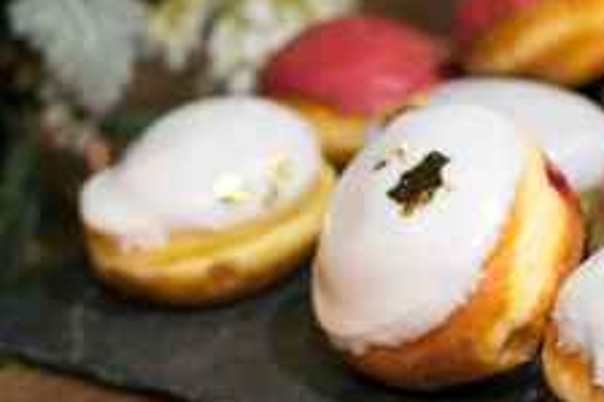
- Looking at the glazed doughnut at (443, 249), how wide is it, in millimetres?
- ~84 millimetres
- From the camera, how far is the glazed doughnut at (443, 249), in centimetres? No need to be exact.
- ~121 centimetres
